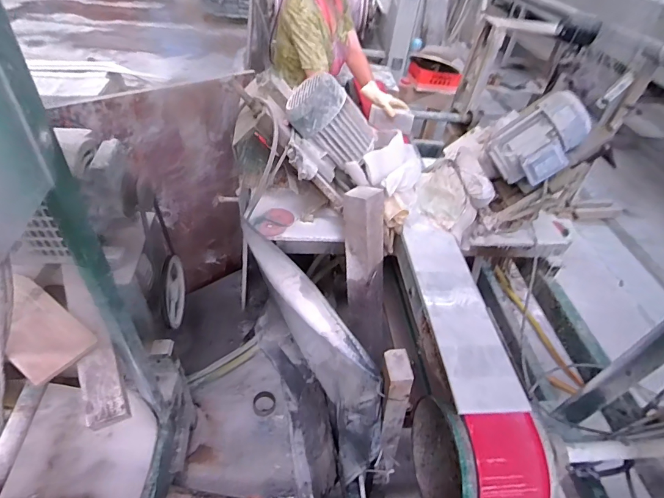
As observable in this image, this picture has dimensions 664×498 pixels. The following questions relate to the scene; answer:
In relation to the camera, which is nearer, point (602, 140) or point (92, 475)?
point (92, 475)

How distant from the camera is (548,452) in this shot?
71.1 centimetres

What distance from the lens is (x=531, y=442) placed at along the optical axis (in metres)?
0.707

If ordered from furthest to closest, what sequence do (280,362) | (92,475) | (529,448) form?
(280,362)
(92,475)
(529,448)

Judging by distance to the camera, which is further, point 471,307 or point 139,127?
point 139,127

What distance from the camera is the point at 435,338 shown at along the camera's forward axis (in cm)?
84.2

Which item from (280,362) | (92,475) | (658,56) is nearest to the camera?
(92,475)

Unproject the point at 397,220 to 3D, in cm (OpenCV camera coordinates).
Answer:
(18.0, -7.7, 107.4)

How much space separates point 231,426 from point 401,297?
30.51 inches

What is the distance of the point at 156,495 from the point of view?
2.926 ft

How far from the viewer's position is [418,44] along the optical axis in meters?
2.292

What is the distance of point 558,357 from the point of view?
5.075 ft

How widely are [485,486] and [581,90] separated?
48.44 inches

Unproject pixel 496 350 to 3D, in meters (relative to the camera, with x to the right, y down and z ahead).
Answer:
(0.358, 0.222, 0.836)

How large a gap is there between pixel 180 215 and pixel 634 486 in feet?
5.756

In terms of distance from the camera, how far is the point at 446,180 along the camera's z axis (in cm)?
115.3

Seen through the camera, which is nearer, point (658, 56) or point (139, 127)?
point (139, 127)

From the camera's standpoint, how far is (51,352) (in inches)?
28.79

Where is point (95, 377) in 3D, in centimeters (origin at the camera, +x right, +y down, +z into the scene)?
(-44.9, 24.4, 71.6)

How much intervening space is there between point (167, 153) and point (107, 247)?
487 millimetres

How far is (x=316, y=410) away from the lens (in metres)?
1.305

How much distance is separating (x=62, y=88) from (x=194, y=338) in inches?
39.18

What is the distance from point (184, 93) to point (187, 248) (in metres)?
0.655
